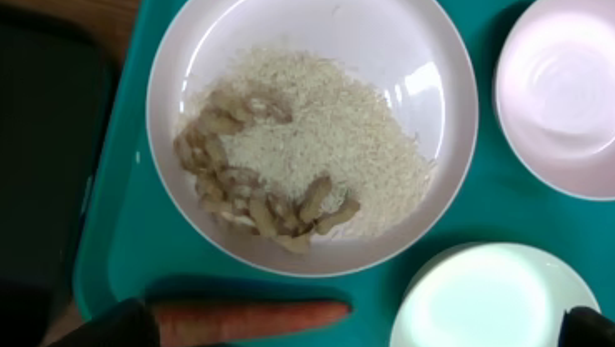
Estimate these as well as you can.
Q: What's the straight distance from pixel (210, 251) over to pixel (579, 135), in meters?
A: Around 0.233 m
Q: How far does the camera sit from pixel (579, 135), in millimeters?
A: Around 314 mm
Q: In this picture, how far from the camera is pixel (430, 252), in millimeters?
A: Around 331 mm
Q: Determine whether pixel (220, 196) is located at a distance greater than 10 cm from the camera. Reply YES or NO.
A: YES
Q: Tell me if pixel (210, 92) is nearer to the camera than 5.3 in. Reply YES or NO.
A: NO
